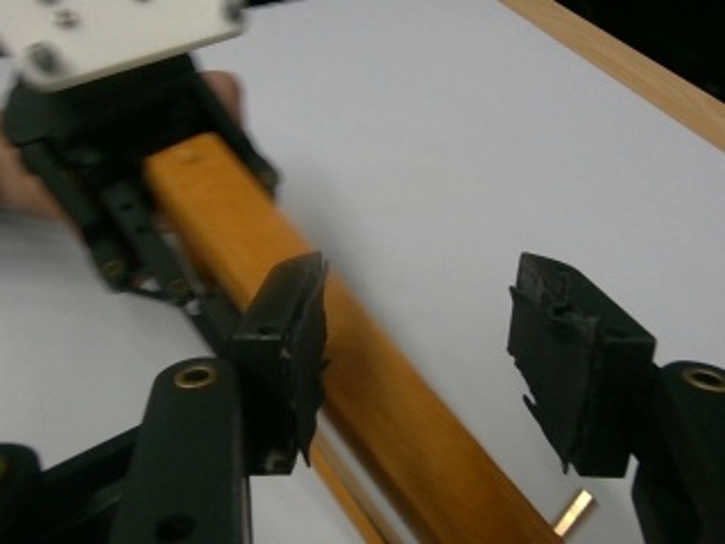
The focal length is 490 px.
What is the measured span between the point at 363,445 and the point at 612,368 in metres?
0.068

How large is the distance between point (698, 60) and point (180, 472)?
1696mm

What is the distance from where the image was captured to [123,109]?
17.9 cm

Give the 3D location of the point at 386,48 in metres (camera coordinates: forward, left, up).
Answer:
(0.471, -0.023, 0.214)

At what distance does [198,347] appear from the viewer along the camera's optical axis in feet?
0.874

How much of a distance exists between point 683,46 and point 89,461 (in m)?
1.685

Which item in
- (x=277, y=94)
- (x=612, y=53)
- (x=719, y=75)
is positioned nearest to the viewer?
(x=277, y=94)

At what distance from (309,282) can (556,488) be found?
18.3 centimetres

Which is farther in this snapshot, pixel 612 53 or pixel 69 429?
pixel 612 53

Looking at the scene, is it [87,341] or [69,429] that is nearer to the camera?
[69,429]

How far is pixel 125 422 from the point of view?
241mm

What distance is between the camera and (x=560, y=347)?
80 mm

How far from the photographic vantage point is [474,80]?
1.416 ft

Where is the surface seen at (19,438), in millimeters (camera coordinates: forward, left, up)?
(238, 165, -80)

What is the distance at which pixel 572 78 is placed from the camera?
429 millimetres

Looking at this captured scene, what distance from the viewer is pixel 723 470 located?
0.052 meters

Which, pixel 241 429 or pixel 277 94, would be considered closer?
pixel 241 429

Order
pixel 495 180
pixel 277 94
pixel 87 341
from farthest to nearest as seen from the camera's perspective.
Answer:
pixel 277 94
pixel 495 180
pixel 87 341

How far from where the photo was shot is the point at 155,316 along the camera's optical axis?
281 mm

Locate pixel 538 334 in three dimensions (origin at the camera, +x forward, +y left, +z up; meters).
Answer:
(0.088, -0.032, -0.011)

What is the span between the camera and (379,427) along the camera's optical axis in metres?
0.120

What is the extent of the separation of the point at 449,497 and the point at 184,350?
19.0 centimetres

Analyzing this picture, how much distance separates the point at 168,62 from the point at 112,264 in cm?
8.1
